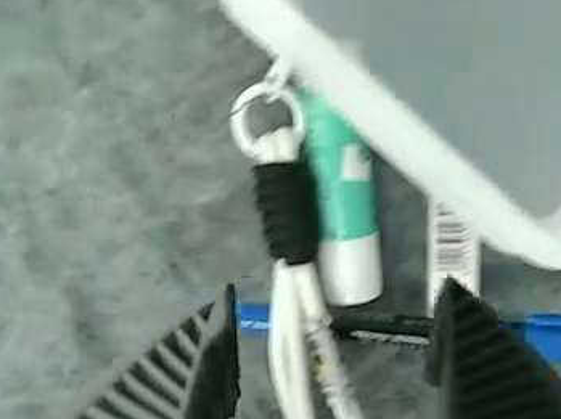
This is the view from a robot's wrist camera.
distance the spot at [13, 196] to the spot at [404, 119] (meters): 0.125
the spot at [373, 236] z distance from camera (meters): 0.230
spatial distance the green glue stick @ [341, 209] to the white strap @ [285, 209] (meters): 0.019
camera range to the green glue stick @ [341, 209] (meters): 0.225
